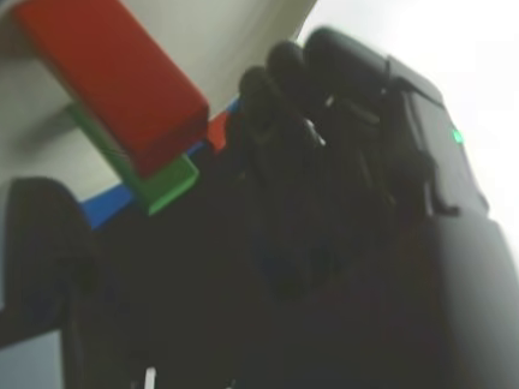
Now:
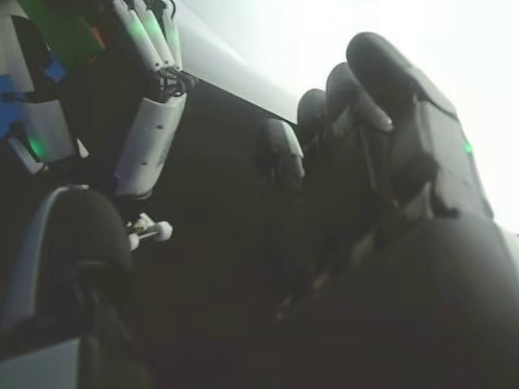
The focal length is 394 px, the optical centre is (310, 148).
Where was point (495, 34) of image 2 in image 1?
out of view
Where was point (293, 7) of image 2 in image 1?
[469, 122]
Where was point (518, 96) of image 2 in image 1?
out of view
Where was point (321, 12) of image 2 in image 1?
[508, 136]
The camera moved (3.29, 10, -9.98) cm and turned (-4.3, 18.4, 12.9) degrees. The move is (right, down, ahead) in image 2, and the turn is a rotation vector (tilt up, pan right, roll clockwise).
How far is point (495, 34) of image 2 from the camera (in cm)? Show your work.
Match in image 1: out of view, so can't triangulate
Depth by eye ≈ 44.5 cm
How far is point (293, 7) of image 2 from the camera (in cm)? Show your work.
Match in image 1: (469, 122)
Lens distortion: small
With the camera's turn undone = (469, 122) rotated by (4.3, -18.4, -12.9) degrees = (324, 76)
Shift in y = 76 - 7 = 69 px
Pixels from centre = 76 - 148 = -72 px
Depth = (focal length × move down - pixels from centre × move ahead) / shift = (394 × 10 - (-72) × (-9.98)) / 69 = (3940 - 718.56) / 69 = 3221.44 / 69 = 46.7 cm
